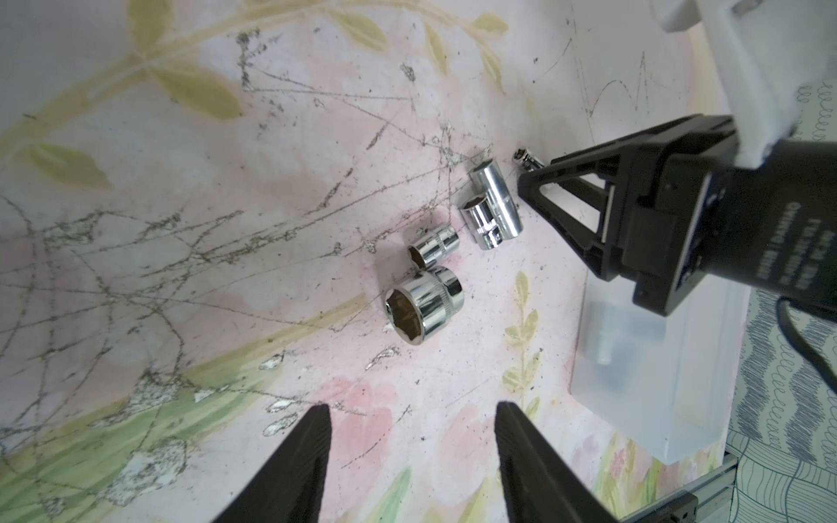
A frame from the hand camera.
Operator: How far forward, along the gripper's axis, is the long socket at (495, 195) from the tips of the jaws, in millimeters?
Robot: 111 mm.
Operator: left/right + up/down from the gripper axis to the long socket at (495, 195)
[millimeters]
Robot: 50 mm to the right; 39 mm up.
